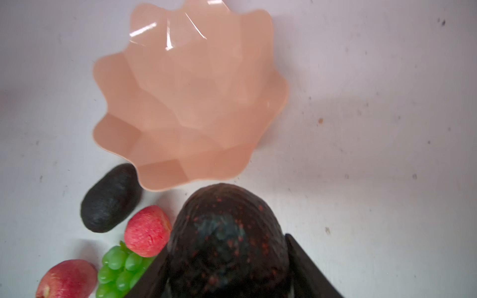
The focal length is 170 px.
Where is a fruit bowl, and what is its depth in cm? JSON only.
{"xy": [194, 88], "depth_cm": 26.7}
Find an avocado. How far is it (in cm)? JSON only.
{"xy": [227, 249], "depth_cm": 6.4}
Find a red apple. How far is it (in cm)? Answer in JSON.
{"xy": [148, 229], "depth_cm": 19.7}
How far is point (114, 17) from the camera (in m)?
0.326
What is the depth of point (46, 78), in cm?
32.7
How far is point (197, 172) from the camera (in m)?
0.203
